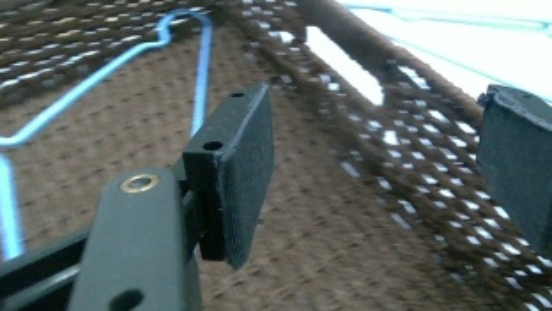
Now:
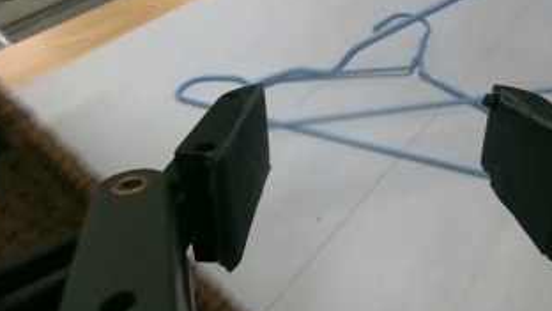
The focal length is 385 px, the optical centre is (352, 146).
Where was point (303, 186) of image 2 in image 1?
hidden
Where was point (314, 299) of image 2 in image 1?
hidden
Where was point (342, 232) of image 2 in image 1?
hidden
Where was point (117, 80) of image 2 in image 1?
out of view
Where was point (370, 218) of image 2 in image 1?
hidden
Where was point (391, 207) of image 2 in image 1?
hidden
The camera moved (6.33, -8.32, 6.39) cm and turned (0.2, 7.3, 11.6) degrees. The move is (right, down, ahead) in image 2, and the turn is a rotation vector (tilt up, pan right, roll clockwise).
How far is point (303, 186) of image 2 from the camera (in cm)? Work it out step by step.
Same point in image 1: hidden, so can't triangulate
Depth by eye ≈ 28.5 cm
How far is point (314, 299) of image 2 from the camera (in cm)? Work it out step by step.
Same point in image 1: hidden, so can't triangulate
Depth by eye ≈ 23.5 cm
